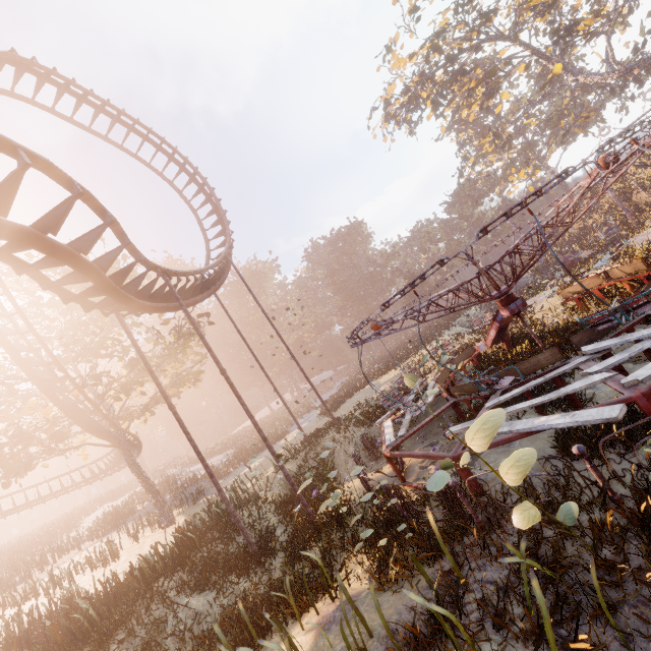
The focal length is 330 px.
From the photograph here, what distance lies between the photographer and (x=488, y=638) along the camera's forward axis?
12.0 ft

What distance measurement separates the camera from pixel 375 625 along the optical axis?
507 cm

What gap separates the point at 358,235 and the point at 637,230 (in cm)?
5012

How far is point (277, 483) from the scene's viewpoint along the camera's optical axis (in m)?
15.4

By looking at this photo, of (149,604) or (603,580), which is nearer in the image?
(603,580)

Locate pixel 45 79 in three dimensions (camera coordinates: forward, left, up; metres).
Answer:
(16.06, 13.83, 12.12)

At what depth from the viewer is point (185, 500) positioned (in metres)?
25.1

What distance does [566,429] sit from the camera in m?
7.13

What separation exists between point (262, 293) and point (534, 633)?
77.1m

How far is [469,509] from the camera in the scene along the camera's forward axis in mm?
5445

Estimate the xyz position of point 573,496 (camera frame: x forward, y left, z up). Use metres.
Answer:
(4.55, -3.46, -2.40)

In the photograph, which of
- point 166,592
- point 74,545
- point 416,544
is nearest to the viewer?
point 416,544

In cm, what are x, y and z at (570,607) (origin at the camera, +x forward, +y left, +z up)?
(382, -287, -331)

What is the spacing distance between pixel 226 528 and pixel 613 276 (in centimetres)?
1582

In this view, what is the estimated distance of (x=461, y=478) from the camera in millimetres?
7105

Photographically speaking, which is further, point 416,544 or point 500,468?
point 416,544

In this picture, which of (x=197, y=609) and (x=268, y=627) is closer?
(x=268, y=627)

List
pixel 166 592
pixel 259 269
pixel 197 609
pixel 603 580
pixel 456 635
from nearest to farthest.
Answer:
pixel 603 580
pixel 456 635
pixel 197 609
pixel 166 592
pixel 259 269

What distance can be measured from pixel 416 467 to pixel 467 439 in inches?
294

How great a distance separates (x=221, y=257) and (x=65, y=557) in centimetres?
2384

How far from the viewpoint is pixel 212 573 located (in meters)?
9.85

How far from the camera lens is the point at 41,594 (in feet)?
57.9

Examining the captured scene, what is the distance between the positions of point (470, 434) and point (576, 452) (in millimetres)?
1902
